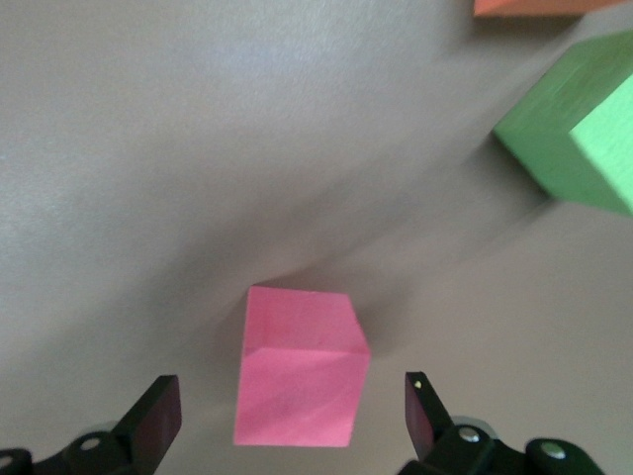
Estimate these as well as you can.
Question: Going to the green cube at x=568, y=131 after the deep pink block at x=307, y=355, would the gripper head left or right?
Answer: right

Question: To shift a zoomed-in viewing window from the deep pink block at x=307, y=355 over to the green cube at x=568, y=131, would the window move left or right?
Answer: right

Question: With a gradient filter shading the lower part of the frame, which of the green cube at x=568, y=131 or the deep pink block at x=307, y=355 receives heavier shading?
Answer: the deep pink block

